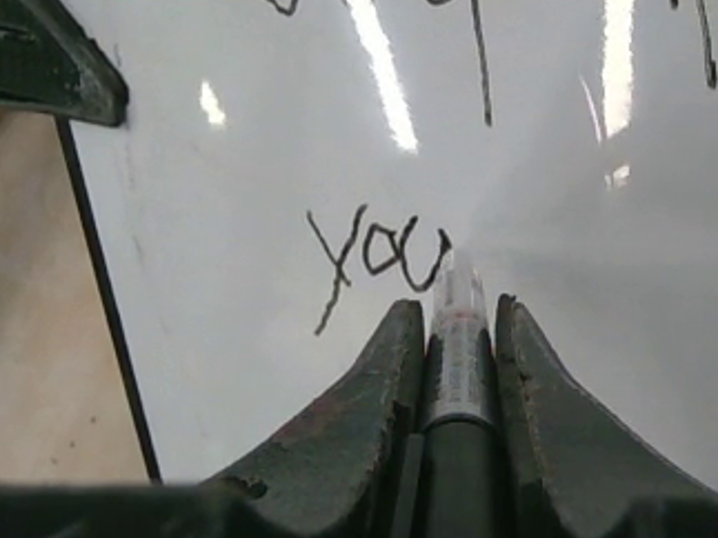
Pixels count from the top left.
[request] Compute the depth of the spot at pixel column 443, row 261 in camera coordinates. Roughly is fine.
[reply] 0.24 metres
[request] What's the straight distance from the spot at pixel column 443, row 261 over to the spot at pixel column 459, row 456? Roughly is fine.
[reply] 0.15 metres
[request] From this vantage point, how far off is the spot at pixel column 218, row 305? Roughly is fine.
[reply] 0.30 metres
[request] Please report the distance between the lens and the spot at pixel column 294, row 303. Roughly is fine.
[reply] 0.28 metres
